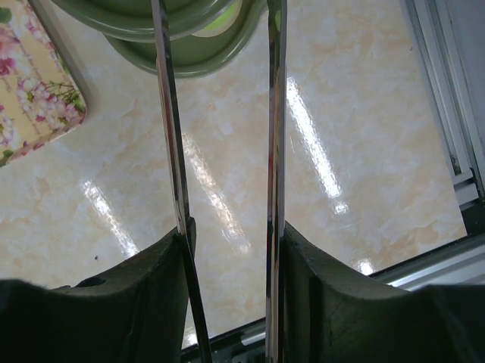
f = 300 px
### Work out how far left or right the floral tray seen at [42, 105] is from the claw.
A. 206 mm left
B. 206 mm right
A.

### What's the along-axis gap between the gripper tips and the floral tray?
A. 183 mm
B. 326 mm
A.

